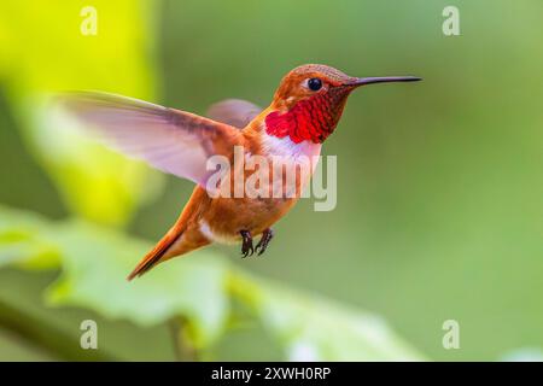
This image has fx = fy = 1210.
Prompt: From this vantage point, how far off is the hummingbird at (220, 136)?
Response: 28.6 cm.

